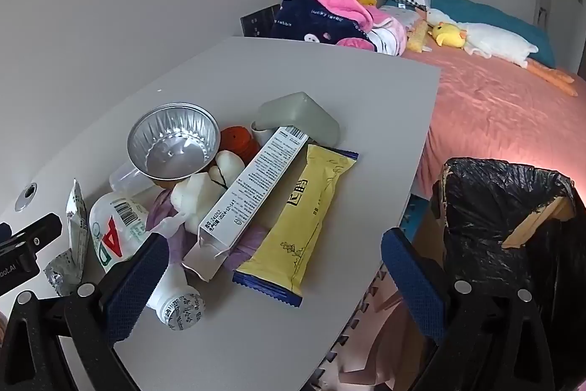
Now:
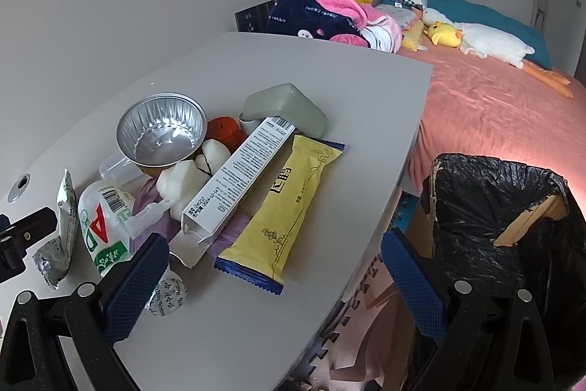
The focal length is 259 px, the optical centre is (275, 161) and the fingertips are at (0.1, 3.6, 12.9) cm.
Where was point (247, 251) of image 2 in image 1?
[266, 265]
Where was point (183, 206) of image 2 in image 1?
[199, 220]
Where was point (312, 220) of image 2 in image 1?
[327, 231]
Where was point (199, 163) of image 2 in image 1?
[213, 174]
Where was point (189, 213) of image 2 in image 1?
[205, 226]
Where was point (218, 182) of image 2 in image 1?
[234, 195]
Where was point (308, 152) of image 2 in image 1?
[324, 162]
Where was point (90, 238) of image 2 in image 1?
[103, 252]
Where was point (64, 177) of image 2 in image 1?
[74, 188]
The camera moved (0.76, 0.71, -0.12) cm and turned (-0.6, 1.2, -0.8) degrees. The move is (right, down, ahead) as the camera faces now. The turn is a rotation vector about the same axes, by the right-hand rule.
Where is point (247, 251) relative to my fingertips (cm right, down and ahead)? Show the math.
In image 1: (266, 265)
Lens distortion: small
Without the rotation = (266, 265) rotated by (0.6, -1.2, 0.8) degrees = (259, 262)
Disparity in x = 259 - 247 = 12 px
Pixels from centre = 259 - 275 = -16 px
Depth = (focal length * move right - pixels from centre * move ahead) / disparity = (259 * 0.76 - (-16) * (-0.12)) / 12 = (196.84 - 1.92) / 12 = 194.92 / 12 = 16.2 cm
Right of the camera ≈ -1.8 cm
Down from the camera ≈ 5.9 cm
Offset = (right, down, depth) - fingertips = (-1.8, 5.9, 16.2) - (0.1, 3.6, 12.9) = (-1.9, 2.3, 3.3) cm
Between the fingers? no
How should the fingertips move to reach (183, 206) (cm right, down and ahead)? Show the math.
In image 1: (199, 220)
Lens distortion: small
Without the rotation = (199, 220) rotated by (0.6, -1.2, 0.8) degrees = (192, 216)
Disparity in y = 216 - 206 = 10 px
Pixels from centre = 216 - 161 = 55 px
Depth = (focal length * move down - pixels from centre * move ahead) / disparity = (259 * 0.71 - 55 * (-0.12)) / 10 = (183.89 - (-6.6)) / 10 = 190.49 / 10 = 19.0 cm
Right of the camera ≈ -7.1 cm
Down from the camera ≈ 3.6 cm
Offset = (right, down, depth) - fingertips = (-7.1, 3.6, 19.0) - (0.1, 3.6, 12.9) = (-7.2, 0.0, 6.1) cm
Between the fingers? no
